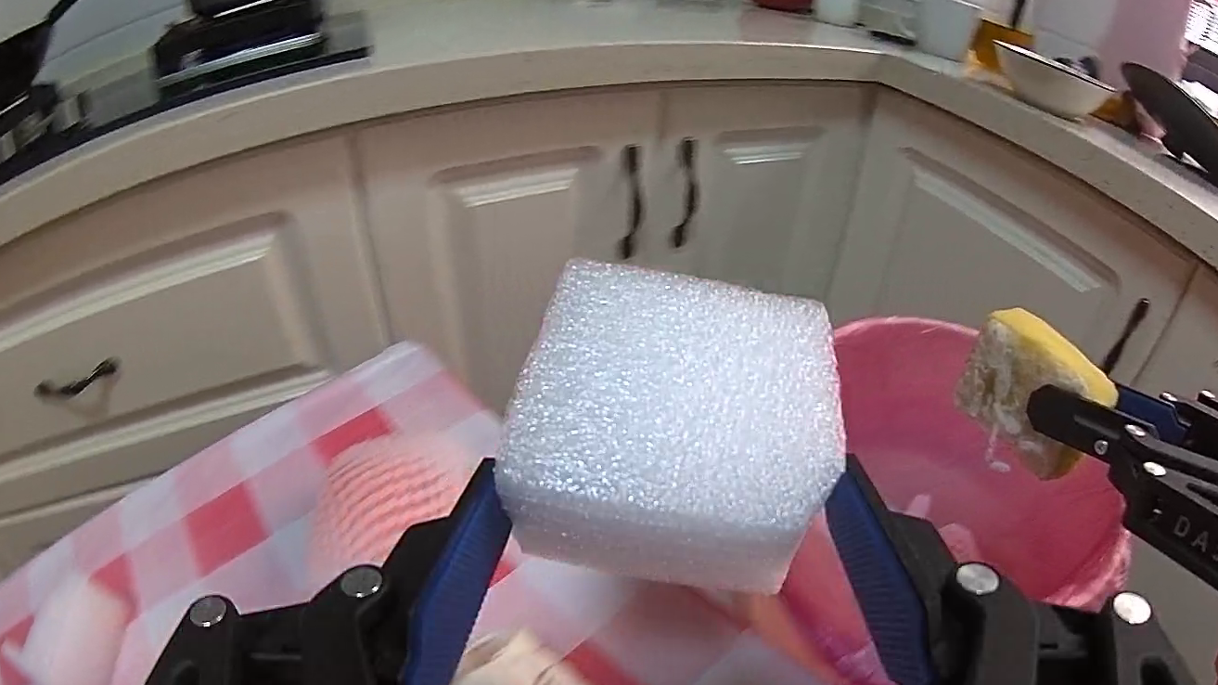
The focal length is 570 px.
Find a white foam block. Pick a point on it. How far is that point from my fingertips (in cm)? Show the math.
Where the fingertips would meet: at (668, 473), depth ~ 13.1 cm
White foam block: at (674, 416), depth ~ 11.2 cm
Forward = object depth - fingertip depth = 11.2 - 13.1 = -1.9 cm
Right of the fingertips ~ 0.1 cm
Down from the fingertips ~ -1.7 cm
Total distance = sqrt(forward**2 + right**2 + down**2) = sqrt((-1.9)**2 + 0.1**2 + (-1.7)**2) = 2.6 cm
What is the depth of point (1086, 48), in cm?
77.5
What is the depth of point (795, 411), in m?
0.12
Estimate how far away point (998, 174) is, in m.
0.54
